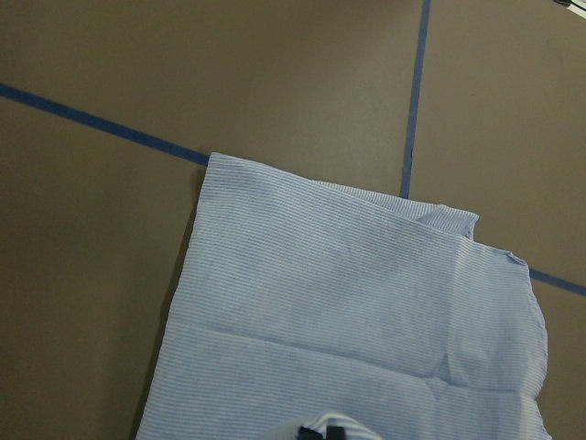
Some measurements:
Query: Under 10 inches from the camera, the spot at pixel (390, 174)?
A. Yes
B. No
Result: B
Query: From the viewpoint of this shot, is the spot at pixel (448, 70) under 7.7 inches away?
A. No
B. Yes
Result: A
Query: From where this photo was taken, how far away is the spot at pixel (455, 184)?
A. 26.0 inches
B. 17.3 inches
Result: B
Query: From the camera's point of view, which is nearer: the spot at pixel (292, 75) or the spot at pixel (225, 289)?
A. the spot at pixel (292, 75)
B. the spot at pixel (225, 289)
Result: B
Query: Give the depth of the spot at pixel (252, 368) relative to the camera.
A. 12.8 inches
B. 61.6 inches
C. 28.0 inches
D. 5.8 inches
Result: A
